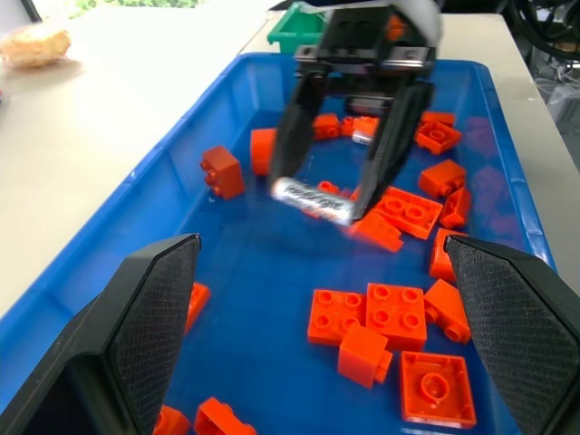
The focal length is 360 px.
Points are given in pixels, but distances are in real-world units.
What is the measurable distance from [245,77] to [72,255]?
0.247m

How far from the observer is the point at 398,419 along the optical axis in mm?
165

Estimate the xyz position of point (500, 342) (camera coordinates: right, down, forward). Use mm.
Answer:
(46, 26, 75)

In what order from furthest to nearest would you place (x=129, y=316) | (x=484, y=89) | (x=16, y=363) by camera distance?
(x=484, y=89)
(x=16, y=363)
(x=129, y=316)

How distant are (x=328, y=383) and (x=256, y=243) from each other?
105 mm

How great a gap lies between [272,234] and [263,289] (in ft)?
0.152

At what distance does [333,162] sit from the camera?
306 millimetres

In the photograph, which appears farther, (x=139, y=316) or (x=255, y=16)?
(x=255, y=16)

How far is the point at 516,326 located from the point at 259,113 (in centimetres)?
34.1

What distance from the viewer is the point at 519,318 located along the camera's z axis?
69 millimetres

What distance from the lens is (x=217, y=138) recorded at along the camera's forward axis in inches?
12.14

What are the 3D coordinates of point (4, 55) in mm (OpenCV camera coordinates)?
(-403, -234, 498)

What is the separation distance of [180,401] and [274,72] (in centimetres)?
30.0

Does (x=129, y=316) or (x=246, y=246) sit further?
(x=246, y=246)

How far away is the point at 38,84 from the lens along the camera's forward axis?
1.621 feet

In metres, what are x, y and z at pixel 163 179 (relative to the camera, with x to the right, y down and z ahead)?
(-0.085, -0.027, 0.241)

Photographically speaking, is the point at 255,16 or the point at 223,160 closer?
the point at 223,160

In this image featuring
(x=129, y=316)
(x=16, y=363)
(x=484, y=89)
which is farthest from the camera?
(x=484, y=89)

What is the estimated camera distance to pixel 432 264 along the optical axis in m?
0.213

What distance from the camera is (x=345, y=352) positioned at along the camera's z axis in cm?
16.4

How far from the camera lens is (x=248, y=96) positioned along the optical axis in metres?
0.362

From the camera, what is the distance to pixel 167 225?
248 mm

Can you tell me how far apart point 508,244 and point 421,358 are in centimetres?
7.4
